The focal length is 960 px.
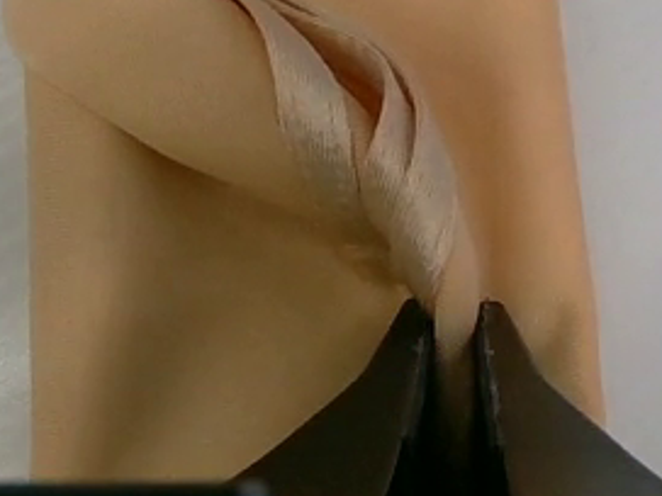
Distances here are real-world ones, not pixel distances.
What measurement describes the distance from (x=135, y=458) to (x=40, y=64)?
5.8 cm

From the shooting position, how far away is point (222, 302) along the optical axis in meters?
0.14

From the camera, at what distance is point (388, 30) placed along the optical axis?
151 mm

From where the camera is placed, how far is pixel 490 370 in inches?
4.40

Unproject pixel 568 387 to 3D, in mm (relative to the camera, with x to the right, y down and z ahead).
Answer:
(39, 23, 152)

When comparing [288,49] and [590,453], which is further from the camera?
[288,49]

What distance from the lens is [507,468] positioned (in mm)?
84

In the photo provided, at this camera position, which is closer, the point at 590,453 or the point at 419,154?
the point at 590,453

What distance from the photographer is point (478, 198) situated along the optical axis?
0.15 meters

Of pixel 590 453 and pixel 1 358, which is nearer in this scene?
pixel 590 453

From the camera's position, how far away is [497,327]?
132 mm

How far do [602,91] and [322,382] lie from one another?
0.07m

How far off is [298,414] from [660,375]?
64 millimetres

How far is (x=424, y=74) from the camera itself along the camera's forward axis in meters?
0.15

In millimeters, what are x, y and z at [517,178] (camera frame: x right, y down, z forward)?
(30, -11, 152)

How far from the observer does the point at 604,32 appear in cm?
16.5

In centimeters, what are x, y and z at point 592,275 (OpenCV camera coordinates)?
(4.5, 0.5, 15.9)

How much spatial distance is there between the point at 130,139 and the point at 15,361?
0.04 m

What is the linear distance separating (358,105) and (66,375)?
5.6 cm

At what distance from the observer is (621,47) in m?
0.17

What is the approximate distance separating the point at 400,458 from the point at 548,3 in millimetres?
96
